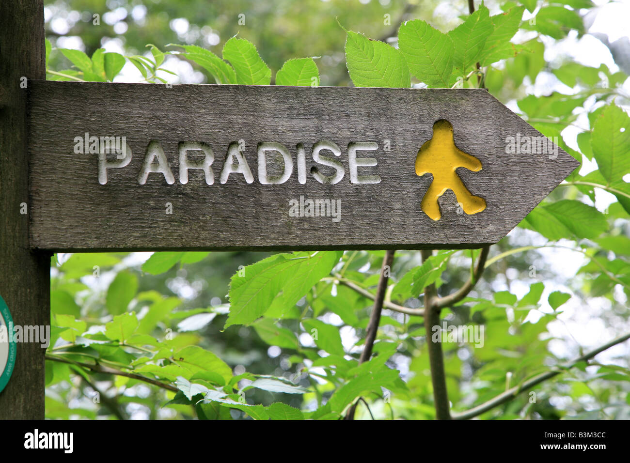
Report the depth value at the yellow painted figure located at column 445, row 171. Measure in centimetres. 67.5 cm
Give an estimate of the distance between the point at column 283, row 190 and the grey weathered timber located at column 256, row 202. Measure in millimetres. 26 mm
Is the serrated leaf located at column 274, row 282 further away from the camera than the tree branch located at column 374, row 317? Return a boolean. false
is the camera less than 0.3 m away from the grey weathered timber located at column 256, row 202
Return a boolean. false
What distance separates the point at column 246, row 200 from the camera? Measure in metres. 0.646 m
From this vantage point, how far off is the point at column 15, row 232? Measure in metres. 0.615 m
